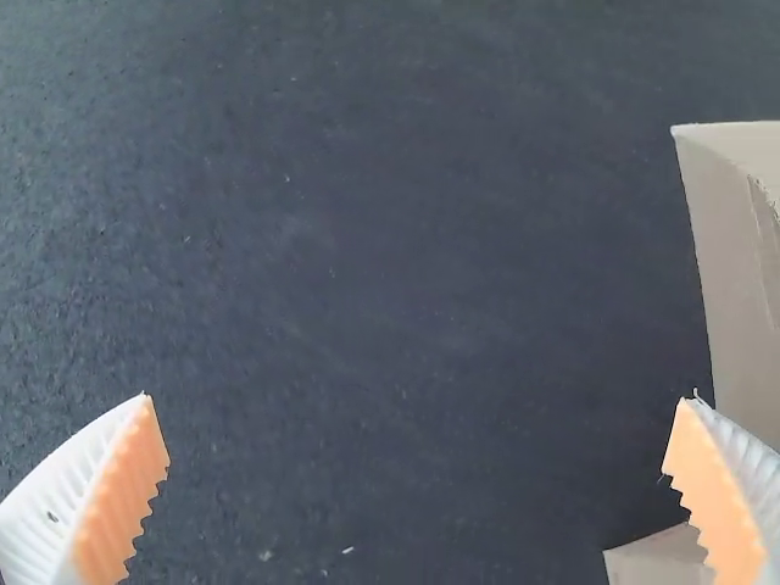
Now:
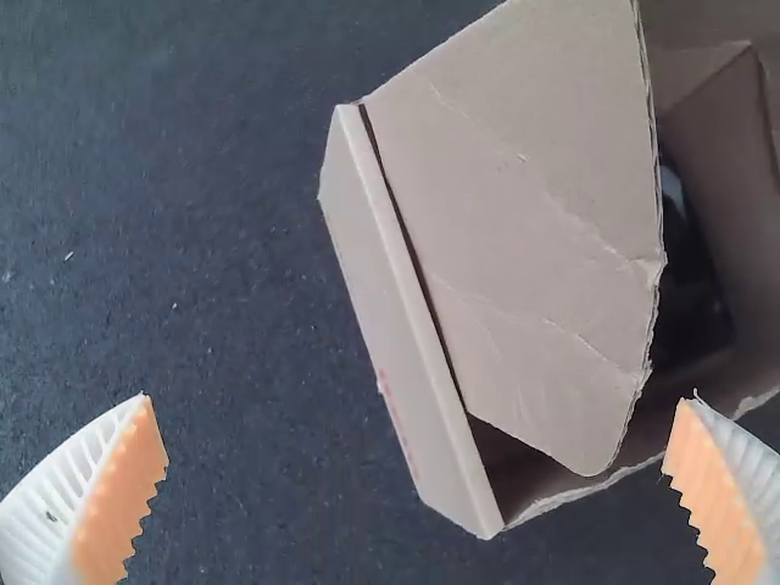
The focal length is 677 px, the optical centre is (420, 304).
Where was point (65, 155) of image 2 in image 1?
[344, 437]
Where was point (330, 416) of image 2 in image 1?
out of view
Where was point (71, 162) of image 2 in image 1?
[353, 447]
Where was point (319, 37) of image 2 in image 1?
[626, 342]
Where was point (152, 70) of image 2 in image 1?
[451, 354]
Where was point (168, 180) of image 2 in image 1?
[468, 490]
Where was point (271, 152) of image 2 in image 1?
[574, 472]
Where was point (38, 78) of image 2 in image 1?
[303, 327]
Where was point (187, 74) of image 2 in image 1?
[490, 368]
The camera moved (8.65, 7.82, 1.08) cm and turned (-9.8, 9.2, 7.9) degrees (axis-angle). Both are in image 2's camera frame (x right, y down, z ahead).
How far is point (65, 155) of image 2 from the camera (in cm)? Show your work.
Same point in image 1: (344, 437)
Lens distortion: too large to triangulate
Depth ≈ 24.4 cm
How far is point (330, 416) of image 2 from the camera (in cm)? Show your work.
Same point in image 1: out of view, so can't triangulate
Depth ≈ 25.4 cm
